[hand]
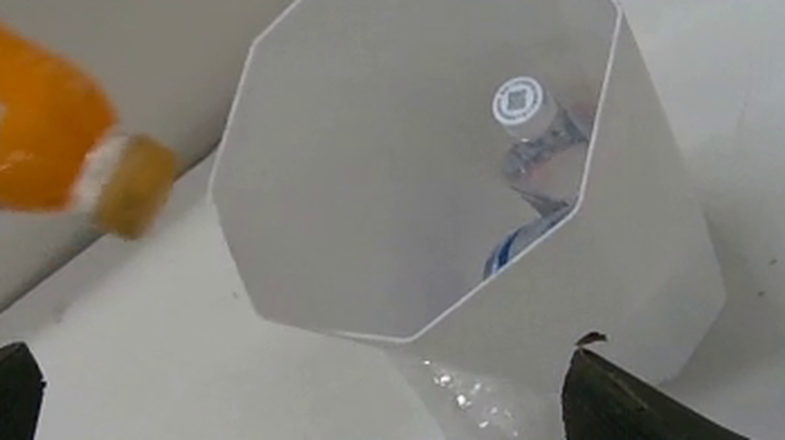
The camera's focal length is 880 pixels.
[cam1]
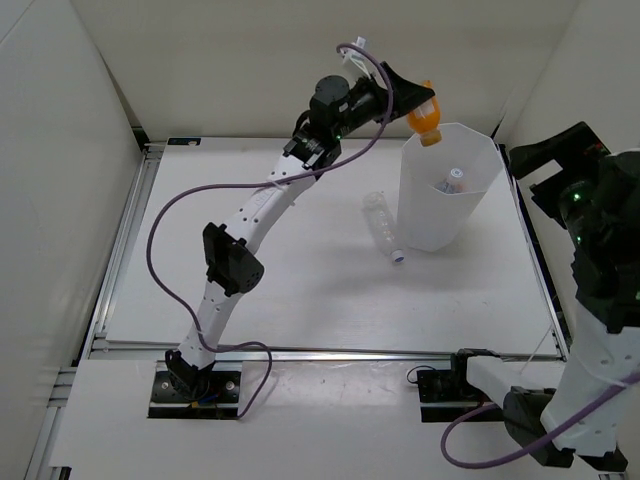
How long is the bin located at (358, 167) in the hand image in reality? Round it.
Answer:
It's 33 cm long.
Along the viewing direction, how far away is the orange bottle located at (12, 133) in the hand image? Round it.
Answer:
32 cm.
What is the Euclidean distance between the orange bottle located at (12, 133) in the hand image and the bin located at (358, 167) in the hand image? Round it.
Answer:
Estimated: 25 cm.
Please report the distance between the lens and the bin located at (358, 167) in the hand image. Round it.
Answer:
Depth: 54 cm.
